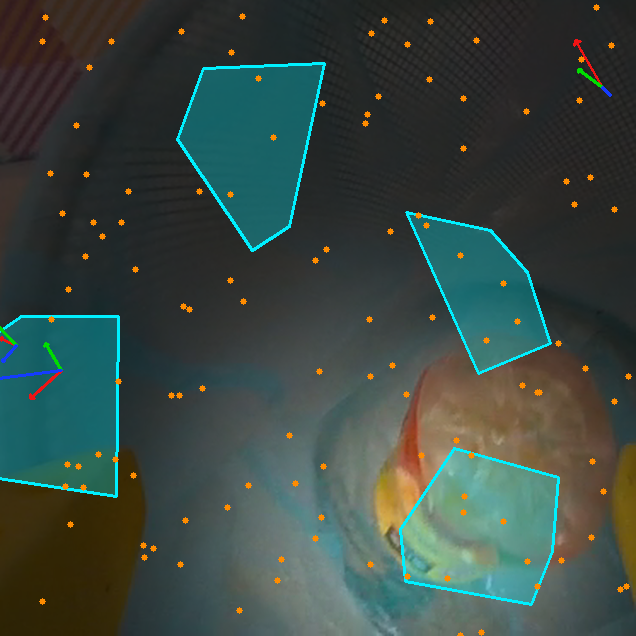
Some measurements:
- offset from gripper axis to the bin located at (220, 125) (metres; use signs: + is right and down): [-0.041, -0.018]
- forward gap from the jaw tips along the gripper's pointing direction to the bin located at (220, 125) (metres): 0.105
